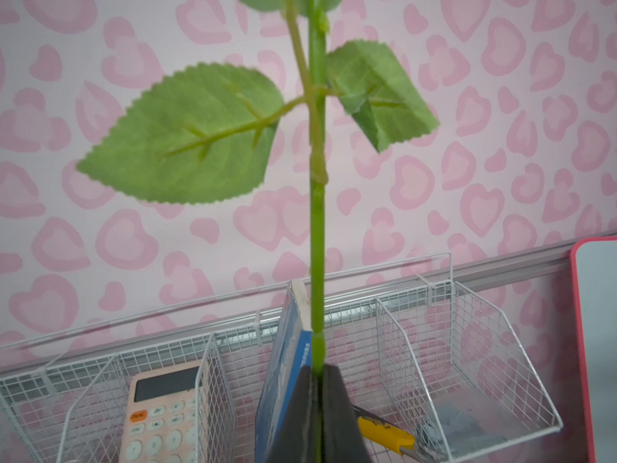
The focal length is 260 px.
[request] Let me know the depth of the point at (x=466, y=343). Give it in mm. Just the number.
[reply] 389
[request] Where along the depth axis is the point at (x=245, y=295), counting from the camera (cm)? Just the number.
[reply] 36
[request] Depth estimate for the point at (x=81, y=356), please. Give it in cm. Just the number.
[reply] 32
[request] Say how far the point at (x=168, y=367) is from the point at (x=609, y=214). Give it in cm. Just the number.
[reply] 67
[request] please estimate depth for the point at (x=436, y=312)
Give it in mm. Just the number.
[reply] 380
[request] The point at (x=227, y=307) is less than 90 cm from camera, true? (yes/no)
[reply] yes
